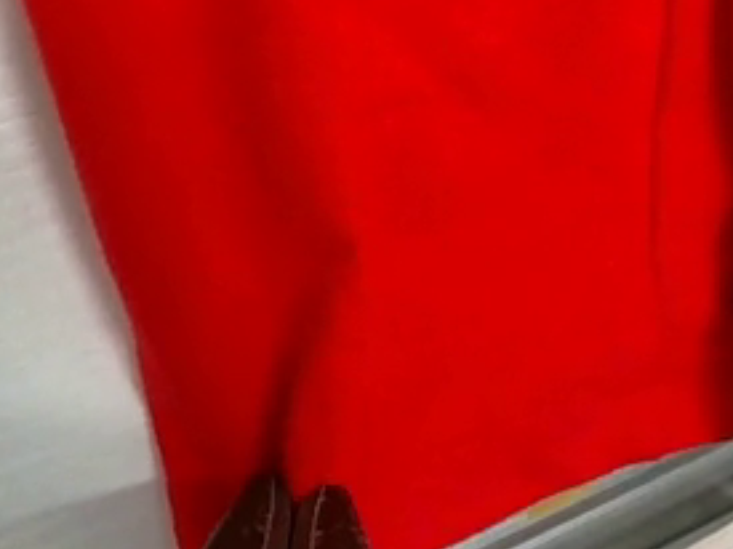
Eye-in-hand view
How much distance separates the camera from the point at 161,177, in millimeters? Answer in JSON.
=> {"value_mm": 130}
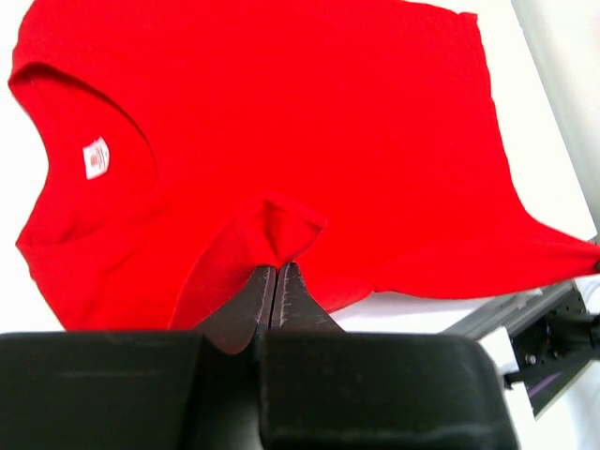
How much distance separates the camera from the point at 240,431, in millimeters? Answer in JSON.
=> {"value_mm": 66}
